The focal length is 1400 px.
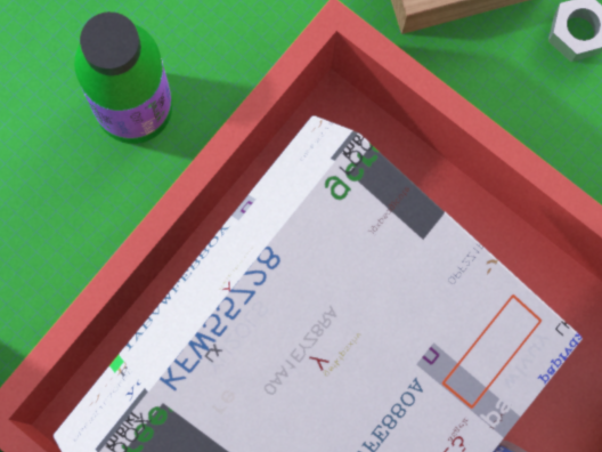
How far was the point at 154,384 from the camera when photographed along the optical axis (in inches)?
25.16

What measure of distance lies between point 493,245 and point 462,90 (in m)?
0.10

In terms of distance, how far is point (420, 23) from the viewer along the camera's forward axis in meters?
0.83

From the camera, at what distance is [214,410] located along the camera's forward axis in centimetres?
65.2

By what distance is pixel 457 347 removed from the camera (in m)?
0.69

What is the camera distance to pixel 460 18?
845 mm

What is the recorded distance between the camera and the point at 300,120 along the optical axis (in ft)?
2.72

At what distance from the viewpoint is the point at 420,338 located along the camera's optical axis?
683mm

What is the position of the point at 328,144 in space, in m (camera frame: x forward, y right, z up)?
(0.664, 0.013, 0.039)

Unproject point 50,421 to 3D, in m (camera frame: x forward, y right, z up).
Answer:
(0.794, -0.143, -0.112)

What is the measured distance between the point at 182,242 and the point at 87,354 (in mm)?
84

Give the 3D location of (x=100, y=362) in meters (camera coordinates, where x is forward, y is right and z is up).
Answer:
(0.800, -0.115, -0.078)

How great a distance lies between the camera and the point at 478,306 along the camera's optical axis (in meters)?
0.69

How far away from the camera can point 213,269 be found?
671mm
